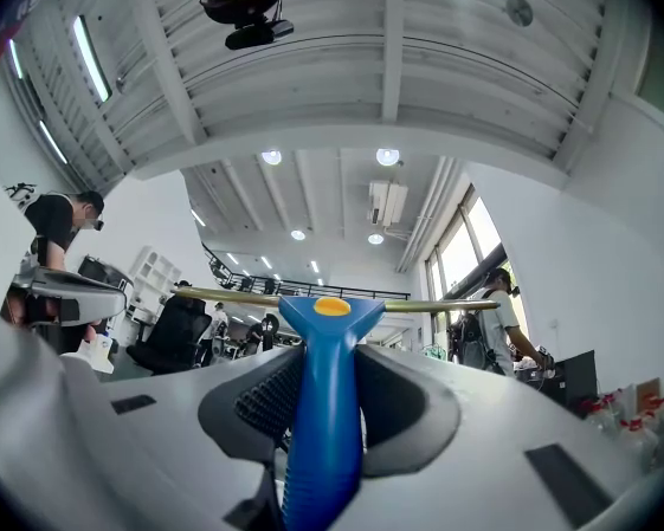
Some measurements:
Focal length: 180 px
Prompt: Quick one: depth of the spot at pixel (438, 221) (m)? No need to be exact.
Response: roughly 4.5 meters

Prompt: Would you say the spot at pixel (243, 167) sits under 8 meters away from the camera?
Response: yes

Prompt: Distance of the spot at pixel (278, 131) from the lens (m)? No need to be exact.
Response: roughly 1.3 meters

Prompt: I'd like the distance from the camera to the spot at pixel (227, 206). [m] No need to be exact.
Response: roughly 6.8 meters

